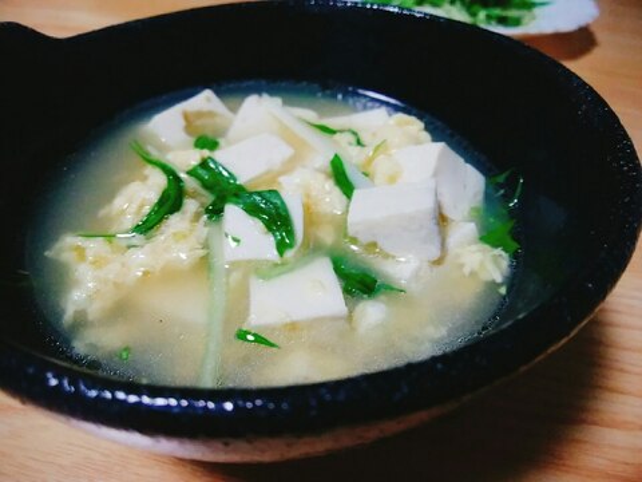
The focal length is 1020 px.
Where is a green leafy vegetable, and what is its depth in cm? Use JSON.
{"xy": [214, 307], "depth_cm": 25.0}
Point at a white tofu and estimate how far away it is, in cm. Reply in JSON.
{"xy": [297, 296], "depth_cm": 24.5}
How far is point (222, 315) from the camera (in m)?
0.25
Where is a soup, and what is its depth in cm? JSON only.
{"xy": [273, 241], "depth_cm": 25.9}
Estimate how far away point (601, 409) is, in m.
0.23
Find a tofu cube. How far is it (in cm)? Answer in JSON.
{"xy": [444, 174], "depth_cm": 26.6}
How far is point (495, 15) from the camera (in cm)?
39.6
